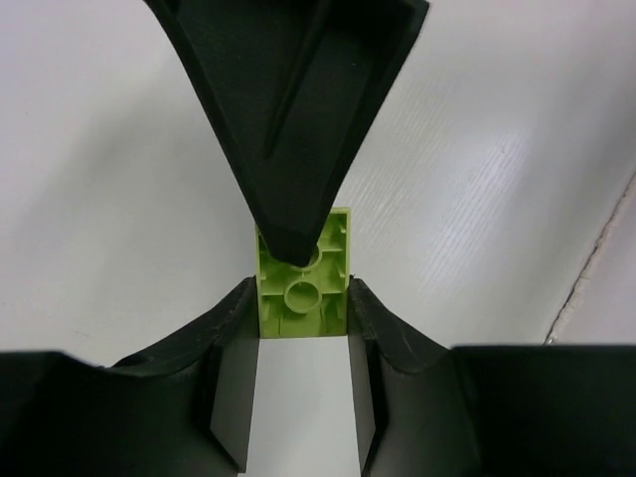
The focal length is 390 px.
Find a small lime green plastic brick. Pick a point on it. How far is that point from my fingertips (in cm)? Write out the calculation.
Where the fingertips would meet: at (304, 287), depth: about 14.9 cm
Small lime green plastic brick: at (301, 300), depth: about 13.4 cm
Ahead = object depth - fingertip depth = 13.4 - 14.9 = -1.5 cm
Right of the fingertips: about 0.0 cm
Down from the fingertips: about 0.3 cm
Straight-line distance = sqrt(ahead^2 + right^2 + down^2) = sqrt((-1.5)^2 + 0.0^2 + 0.3^2) = 1.5 cm
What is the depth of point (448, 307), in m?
0.338
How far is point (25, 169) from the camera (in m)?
0.295
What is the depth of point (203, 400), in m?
0.073
